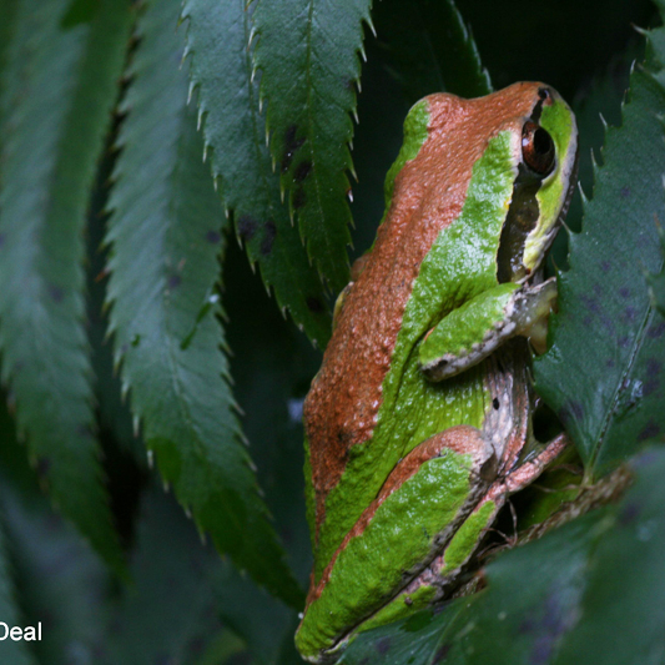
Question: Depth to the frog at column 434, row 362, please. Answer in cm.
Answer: 5.9 centimetres

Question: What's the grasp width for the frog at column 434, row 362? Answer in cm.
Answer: 1.6 centimetres

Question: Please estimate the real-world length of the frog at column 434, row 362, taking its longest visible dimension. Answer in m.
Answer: 0.039 metres

